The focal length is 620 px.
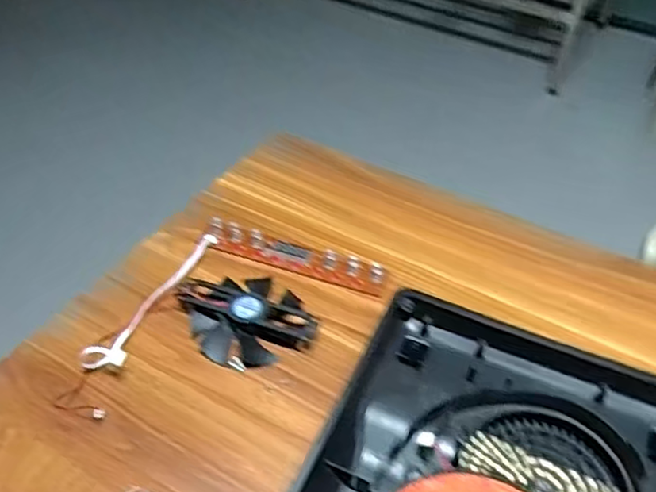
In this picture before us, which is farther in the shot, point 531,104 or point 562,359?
point 531,104

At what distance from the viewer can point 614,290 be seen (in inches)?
25.56

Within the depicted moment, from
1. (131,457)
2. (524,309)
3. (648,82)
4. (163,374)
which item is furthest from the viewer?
(648,82)

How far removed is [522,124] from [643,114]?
43.3 cm

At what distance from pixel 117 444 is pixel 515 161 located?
227.8cm

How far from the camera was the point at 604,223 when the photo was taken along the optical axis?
243.1 cm

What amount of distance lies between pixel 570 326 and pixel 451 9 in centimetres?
235.8

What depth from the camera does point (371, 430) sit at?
491 mm

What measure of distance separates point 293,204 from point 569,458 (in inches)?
15.17

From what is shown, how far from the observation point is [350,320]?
59.7 cm

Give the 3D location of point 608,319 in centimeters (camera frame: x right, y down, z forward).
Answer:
(28.0, 7.3, 62.3)

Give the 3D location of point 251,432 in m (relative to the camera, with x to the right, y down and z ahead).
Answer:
(-0.063, 0.155, 0.517)

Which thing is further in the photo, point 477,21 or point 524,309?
point 477,21

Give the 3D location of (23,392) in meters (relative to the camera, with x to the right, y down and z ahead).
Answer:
(-0.261, 0.125, 0.534)

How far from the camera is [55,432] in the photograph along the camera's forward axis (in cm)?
51.2

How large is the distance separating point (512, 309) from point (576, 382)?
127 millimetres

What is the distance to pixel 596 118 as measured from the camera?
2384 mm

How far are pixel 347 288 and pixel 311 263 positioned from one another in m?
0.050

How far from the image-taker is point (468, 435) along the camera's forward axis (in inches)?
19.49

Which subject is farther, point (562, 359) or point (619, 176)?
point (619, 176)

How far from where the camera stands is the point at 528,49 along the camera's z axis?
2448 mm

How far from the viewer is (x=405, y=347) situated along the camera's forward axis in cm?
53.7

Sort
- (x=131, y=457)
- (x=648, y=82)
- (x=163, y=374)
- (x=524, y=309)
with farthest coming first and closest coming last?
1. (x=648, y=82)
2. (x=524, y=309)
3. (x=163, y=374)
4. (x=131, y=457)
